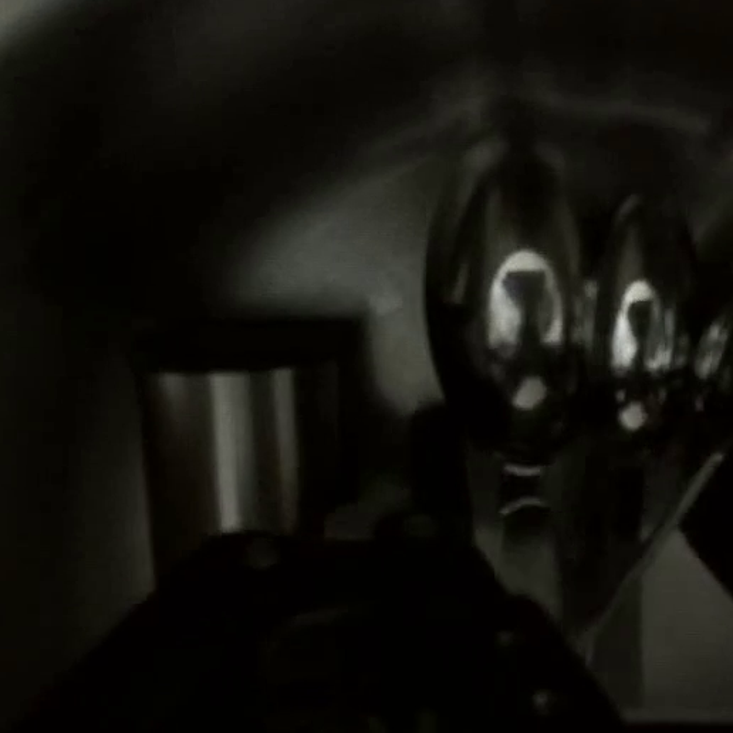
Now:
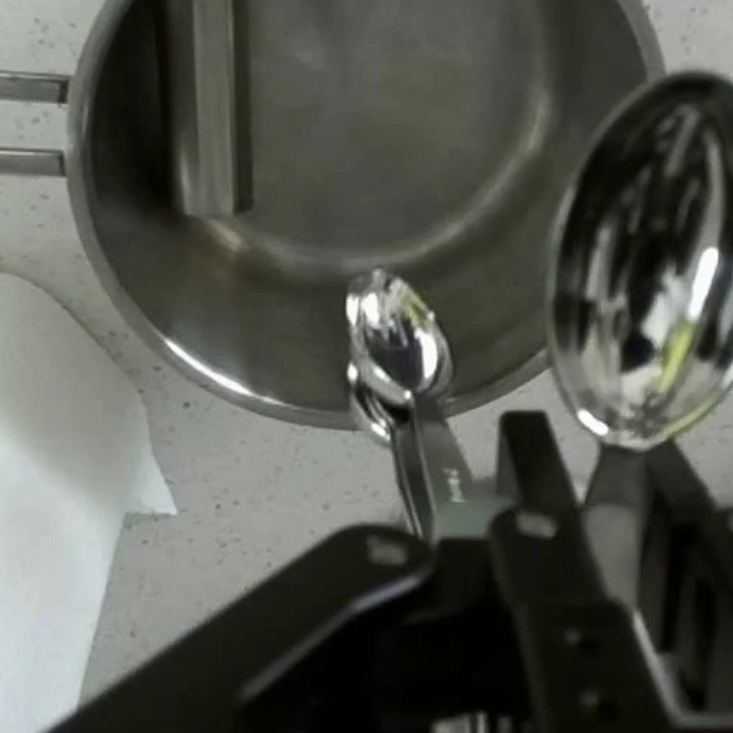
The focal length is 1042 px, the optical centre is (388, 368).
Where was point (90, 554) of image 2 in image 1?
out of view
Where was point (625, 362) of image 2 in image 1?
moved
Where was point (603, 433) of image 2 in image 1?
moved
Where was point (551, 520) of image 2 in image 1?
on the gripper
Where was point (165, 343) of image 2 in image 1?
out of view
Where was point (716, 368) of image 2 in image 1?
moved
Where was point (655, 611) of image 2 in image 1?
on the gripper
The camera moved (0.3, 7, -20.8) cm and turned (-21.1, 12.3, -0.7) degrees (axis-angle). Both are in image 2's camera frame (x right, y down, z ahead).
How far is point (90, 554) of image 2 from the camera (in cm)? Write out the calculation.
Match in image 1: out of view, so can't triangulate
Estimated depth ≈ 34.7 cm
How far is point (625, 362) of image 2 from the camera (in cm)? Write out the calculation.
Match in image 1: it moved, so can't triangulate
Estimated depth ≈ 16.3 cm
